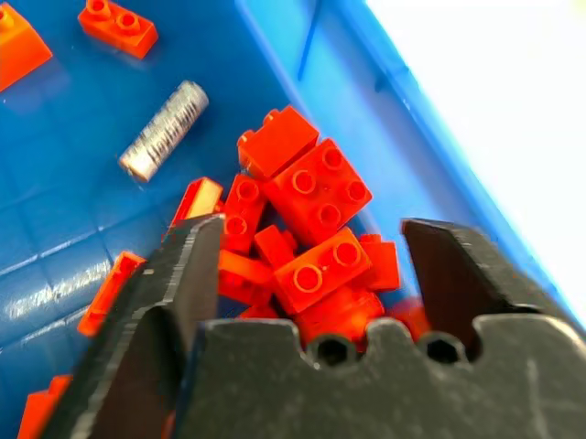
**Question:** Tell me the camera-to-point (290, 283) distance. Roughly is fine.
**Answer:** About 12 cm.

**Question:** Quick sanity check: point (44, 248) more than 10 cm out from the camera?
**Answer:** Yes.

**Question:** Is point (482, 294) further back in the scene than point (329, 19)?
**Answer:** No.

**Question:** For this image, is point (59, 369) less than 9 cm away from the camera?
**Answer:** No.

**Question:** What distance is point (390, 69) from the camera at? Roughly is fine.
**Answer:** About 11 cm.

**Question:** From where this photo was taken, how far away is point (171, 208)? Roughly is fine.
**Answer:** About 15 cm.

